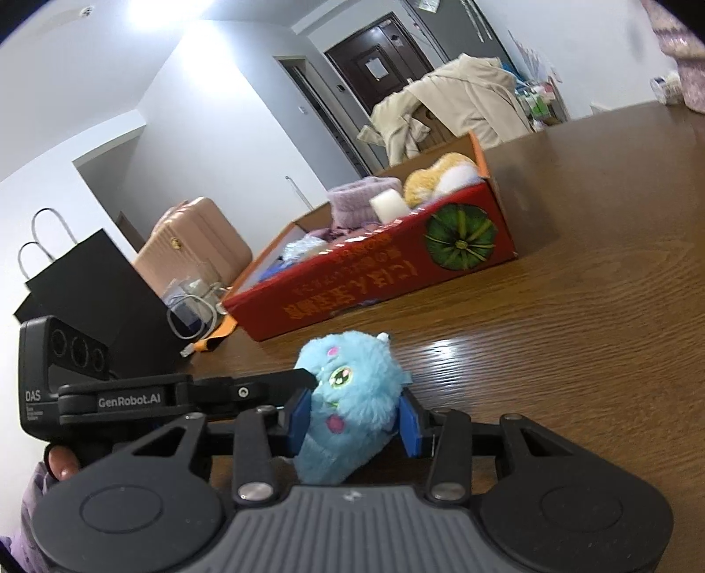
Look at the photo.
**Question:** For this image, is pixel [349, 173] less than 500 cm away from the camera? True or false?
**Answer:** True.

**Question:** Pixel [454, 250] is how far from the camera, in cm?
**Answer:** 24.7

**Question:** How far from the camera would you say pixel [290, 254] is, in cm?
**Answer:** 42.7

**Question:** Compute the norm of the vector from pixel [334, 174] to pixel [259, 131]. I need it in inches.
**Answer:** 33.5

